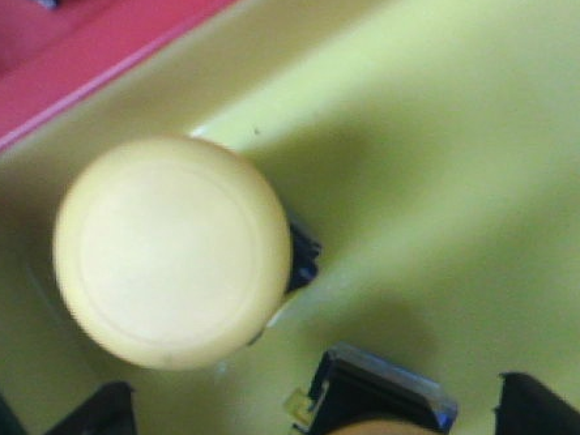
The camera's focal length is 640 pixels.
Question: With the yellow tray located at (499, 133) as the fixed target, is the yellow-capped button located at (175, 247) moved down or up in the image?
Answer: up

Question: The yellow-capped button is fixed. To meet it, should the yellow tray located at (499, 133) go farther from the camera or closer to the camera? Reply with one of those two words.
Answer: closer

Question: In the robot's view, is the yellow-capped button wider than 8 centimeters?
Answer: Nope

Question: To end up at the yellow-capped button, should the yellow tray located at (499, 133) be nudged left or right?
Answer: left

